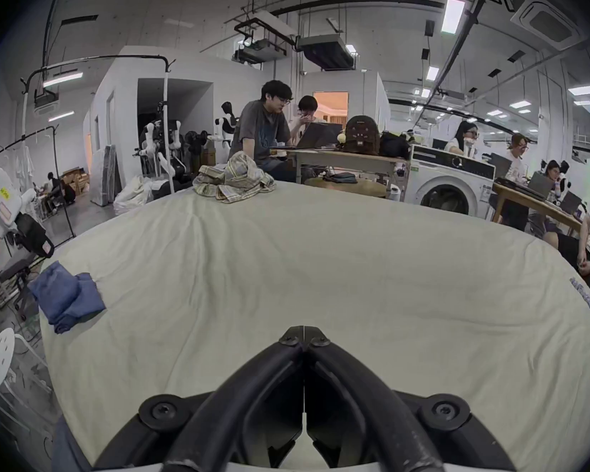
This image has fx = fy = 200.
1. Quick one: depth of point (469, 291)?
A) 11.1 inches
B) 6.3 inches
A
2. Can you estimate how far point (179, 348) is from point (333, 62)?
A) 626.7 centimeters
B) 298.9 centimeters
A
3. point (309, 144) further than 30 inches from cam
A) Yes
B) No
A
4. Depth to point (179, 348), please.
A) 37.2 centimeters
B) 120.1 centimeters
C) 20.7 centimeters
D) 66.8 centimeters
C
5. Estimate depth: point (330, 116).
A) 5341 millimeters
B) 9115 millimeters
A
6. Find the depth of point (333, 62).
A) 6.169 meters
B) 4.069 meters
B
